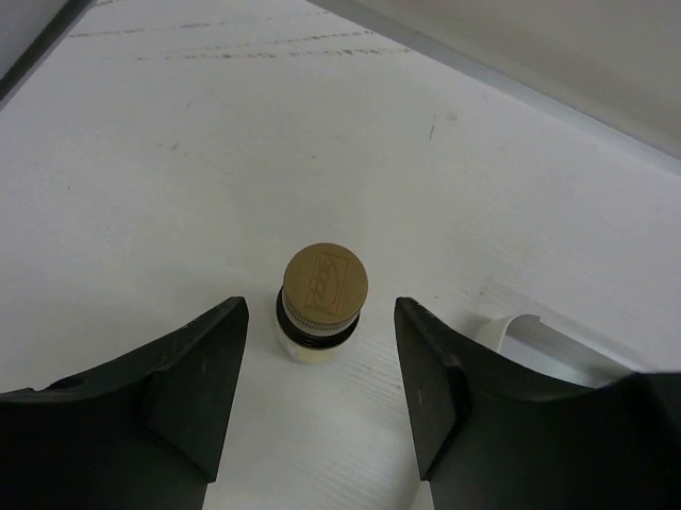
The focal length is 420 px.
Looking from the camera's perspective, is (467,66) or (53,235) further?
(467,66)

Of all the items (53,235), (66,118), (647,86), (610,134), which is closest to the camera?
(53,235)

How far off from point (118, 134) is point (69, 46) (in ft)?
0.293

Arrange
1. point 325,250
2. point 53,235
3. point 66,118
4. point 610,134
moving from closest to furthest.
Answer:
point 325,250, point 53,235, point 66,118, point 610,134

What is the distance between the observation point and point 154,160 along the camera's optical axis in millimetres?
301

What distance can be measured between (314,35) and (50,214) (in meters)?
0.246

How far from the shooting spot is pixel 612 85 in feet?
1.118

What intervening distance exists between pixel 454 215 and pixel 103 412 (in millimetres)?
288

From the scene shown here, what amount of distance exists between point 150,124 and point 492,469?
323mm

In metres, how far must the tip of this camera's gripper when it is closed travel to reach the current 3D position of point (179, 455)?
0.072

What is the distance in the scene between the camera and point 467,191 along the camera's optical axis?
1.046 feet

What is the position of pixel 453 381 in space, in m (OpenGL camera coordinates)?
(0.022, -0.022, -0.077)

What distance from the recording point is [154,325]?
27.0cm

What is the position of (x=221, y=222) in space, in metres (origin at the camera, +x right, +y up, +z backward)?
(-0.078, 0.027, -0.293)

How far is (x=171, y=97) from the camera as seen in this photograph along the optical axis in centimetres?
31.6

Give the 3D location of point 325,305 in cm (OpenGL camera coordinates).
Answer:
(-0.2, -1.4, -13.3)

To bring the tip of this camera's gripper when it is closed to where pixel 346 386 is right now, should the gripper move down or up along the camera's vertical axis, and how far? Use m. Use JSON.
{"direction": "down", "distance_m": 0.066}

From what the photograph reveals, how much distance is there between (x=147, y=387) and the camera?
2.91 inches

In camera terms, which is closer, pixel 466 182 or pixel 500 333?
pixel 500 333

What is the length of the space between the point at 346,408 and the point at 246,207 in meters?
0.154

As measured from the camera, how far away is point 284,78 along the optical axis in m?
0.330

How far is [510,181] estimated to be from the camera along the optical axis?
325mm

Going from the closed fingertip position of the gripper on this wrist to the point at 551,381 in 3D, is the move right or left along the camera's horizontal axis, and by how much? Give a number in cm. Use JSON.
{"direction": "right", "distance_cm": 4.4}

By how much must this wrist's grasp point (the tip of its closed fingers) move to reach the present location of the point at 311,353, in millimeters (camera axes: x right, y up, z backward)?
(-5, -27, -47)

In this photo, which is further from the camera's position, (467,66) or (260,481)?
(467,66)

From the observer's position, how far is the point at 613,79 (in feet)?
1.102

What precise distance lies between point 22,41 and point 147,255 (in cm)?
25.7
